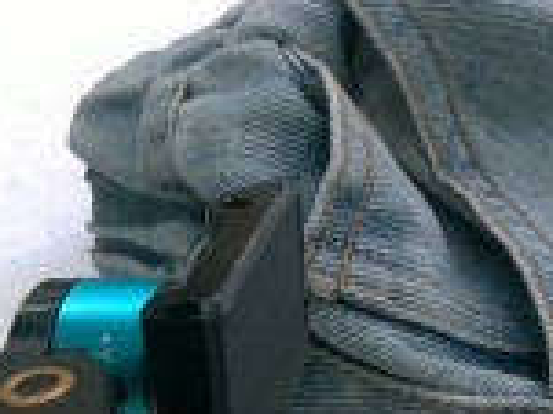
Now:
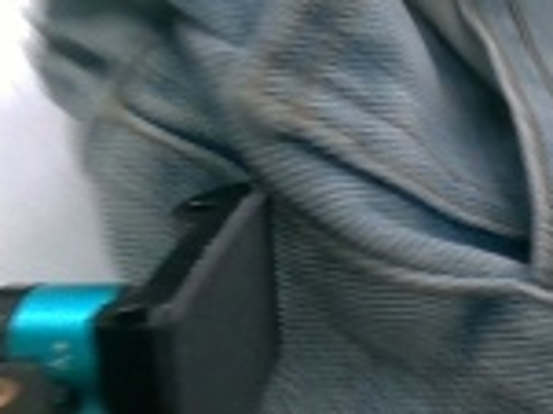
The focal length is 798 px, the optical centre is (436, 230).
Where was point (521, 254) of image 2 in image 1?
[539, 375]
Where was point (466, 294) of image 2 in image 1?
[497, 412]
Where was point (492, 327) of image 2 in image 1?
out of view
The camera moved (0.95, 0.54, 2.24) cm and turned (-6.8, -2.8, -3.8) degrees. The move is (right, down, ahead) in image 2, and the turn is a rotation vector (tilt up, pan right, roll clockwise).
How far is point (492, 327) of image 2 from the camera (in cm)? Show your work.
Match in image 1: out of view, so can't triangulate
Depth by eye ~ 11.4 cm
